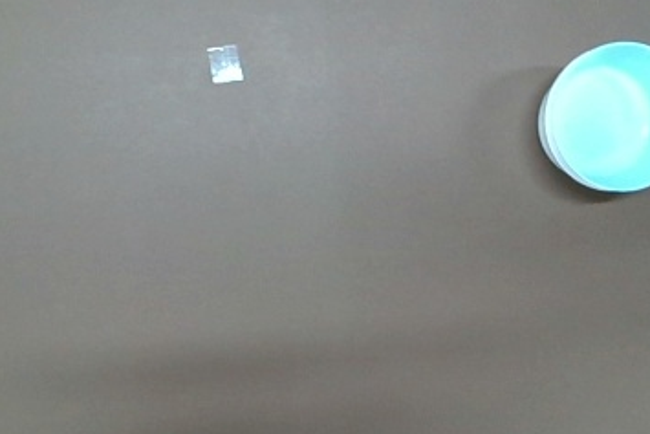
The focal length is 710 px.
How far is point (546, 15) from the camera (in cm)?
61.2
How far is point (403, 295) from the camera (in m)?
0.627
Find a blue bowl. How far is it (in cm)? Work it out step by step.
Location: (617, 116)
Edges: (617, 43), (617, 191)
Size in the image = 191 − 43 = 148 px
Actual size ≈ 12.3 cm
Distance = focal length × actual size / size in the image = 710 × 12.3 / 148 = 59.0 cm
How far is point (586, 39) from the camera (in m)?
0.615
